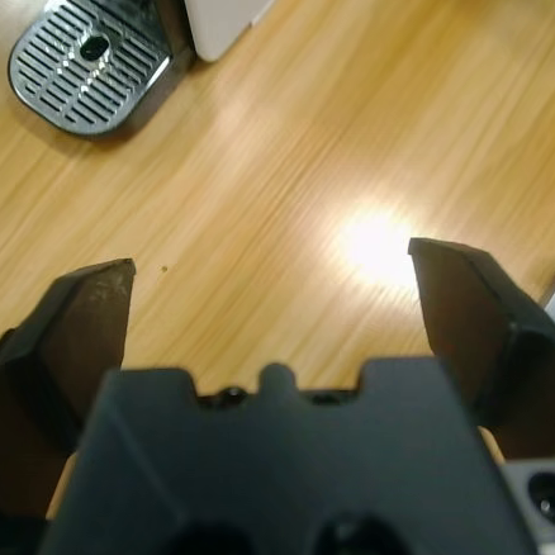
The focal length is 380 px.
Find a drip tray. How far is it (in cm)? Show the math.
Pixel: (82, 67)
Opposite edges: (29, 28), (135, 106)
Size in pixels = √((135 - 29)² + (106 - 28)²) = 132 px
True size ≈ 8.2 cm
Distance = focal length × true size / size in pixels = 380 × 8.2 / 132 = 23.6 cm
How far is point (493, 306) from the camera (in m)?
0.08
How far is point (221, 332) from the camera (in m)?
0.24
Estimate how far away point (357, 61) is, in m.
0.26
